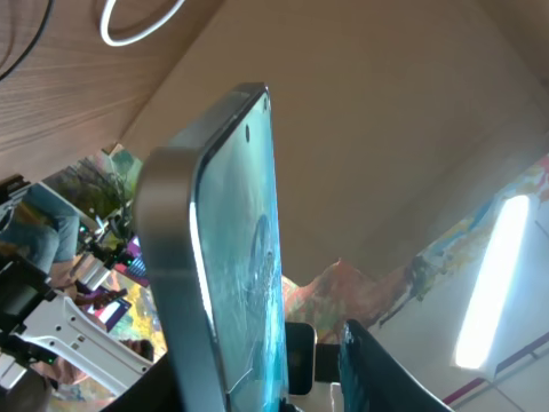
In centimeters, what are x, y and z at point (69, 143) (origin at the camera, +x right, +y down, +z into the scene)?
(-36.3, -11.0, 65.6)

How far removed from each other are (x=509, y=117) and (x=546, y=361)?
2043mm

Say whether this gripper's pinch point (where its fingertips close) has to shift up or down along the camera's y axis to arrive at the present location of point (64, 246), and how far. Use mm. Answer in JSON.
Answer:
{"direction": "down", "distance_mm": 166}

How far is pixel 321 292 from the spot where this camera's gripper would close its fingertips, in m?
2.999

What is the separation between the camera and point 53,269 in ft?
5.881

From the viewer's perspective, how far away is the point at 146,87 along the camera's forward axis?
812 millimetres

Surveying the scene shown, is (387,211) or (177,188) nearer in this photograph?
(177,188)

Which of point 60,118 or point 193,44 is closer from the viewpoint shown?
point 60,118

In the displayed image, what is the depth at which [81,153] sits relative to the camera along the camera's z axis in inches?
30.32

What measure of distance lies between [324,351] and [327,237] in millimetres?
788

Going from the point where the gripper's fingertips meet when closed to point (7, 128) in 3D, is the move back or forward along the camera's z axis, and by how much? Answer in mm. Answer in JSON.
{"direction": "forward", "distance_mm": 343}

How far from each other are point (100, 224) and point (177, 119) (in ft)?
4.915

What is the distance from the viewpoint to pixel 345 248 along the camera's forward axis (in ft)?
3.359

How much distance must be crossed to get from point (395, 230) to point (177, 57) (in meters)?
0.689

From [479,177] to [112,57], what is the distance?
0.836 meters

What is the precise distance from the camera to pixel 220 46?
83.9cm

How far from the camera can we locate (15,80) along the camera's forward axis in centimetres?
37.9

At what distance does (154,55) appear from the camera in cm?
69.0

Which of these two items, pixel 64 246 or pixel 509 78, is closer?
pixel 509 78

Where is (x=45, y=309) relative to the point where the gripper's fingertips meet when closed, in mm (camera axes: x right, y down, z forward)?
(-285, 95, 364)

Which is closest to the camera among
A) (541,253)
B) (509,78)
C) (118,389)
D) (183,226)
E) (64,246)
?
(183,226)

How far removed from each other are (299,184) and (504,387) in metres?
2.248

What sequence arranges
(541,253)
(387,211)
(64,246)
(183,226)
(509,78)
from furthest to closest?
(541,253), (64,246), (387,211), (509,78), (183,226)

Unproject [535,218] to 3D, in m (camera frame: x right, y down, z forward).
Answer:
(1.571, 0.072, 2.189)

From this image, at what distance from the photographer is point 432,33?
780 millimetres

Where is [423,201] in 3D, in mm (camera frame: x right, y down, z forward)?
(384, -10, 947)

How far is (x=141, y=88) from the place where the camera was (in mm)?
778
